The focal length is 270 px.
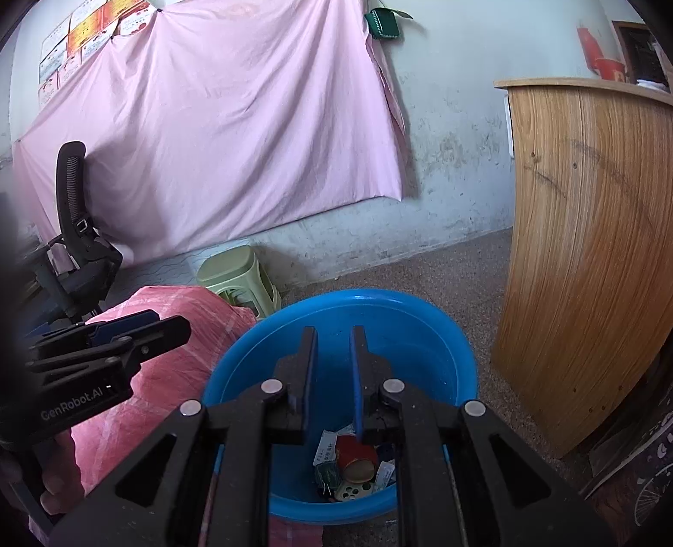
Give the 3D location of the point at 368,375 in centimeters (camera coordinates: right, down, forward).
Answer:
(1.1, 3.5, 8.4)

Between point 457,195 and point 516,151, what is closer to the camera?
point 516,151

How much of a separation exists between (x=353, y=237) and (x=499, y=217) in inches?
32.04

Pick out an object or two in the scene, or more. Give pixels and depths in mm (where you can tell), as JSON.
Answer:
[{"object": "blue plastic basin", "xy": [443, 339], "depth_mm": 232}, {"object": "office chair", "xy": [73, 236]}, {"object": "red can", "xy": [351, 450], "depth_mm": 330}, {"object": "beige phone case", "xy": [353, 495]}]

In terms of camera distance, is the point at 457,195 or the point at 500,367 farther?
the point at 457,195

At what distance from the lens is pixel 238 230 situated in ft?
3.276

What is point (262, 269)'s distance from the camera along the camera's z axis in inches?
40.06

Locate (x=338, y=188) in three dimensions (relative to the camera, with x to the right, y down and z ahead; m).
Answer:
(0.008, -0.333, 0.997)

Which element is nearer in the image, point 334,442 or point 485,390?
point 334,442

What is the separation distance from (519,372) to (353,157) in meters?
0.907

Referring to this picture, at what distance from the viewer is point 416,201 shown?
3.616 ft

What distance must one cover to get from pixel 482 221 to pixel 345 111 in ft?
2.848

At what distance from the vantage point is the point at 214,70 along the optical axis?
2.257ft

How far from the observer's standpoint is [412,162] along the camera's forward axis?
1015 mm

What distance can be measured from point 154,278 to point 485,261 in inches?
61.29

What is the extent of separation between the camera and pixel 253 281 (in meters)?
0.890

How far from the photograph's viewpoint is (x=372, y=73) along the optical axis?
73.9cm

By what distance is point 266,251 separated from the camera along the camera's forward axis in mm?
1104
